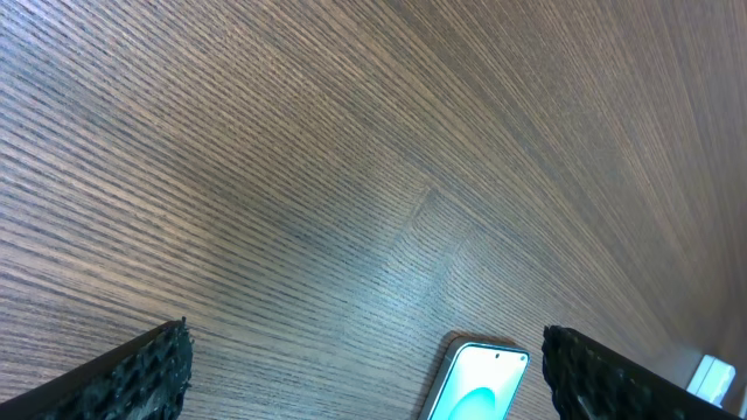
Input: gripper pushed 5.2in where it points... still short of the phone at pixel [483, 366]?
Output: no
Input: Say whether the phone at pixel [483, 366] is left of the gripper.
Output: no
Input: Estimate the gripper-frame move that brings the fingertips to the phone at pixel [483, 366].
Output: right 2.5in, down 4.1in, forward 3.3in
